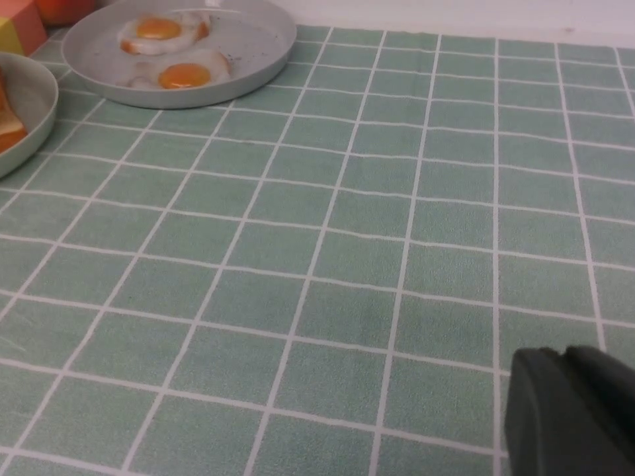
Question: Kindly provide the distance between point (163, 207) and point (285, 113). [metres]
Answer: 0.130 metres

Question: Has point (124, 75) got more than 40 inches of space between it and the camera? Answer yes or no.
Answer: No

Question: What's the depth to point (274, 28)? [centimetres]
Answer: 54.1 centimetres

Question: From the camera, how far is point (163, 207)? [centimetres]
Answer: 36.5 centimetres

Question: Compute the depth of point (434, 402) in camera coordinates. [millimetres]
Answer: 262 millimetres

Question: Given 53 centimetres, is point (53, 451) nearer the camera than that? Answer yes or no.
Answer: Yes

